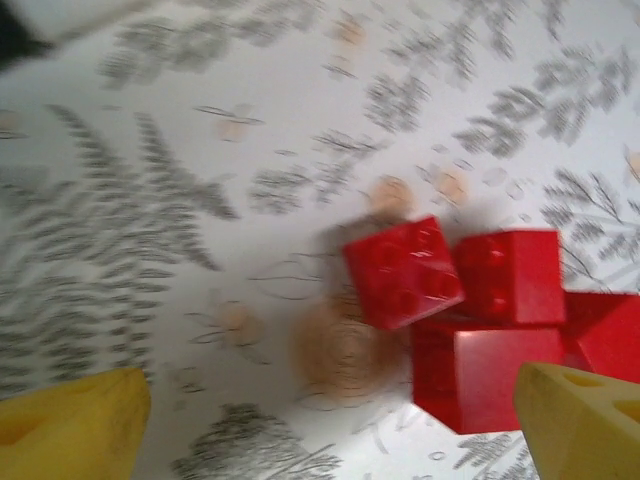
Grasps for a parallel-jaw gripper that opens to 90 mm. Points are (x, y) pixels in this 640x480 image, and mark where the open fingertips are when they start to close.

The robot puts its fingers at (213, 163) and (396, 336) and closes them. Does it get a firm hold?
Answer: No

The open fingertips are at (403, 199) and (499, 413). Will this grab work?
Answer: Yes

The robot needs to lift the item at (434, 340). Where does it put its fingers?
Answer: [[419, 442], [451, 202]]

